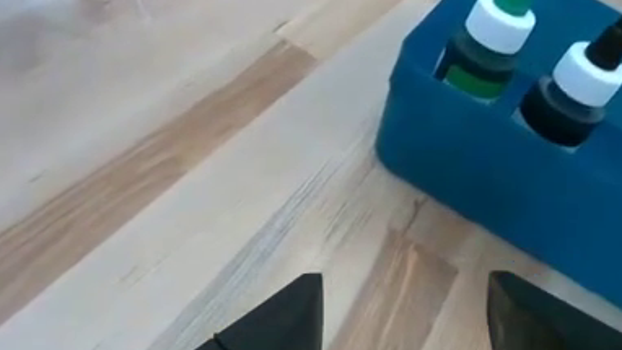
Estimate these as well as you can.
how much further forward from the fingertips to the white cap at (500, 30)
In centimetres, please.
Around 13.9 cm to go.
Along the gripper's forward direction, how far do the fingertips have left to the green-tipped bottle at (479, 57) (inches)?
Estimated 5.6 in.
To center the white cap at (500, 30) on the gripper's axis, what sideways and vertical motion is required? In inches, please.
Go 1.9 in right and 2.0 in up.
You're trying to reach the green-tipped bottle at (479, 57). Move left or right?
For the green-tipped bottle at (479, 57), it's right.
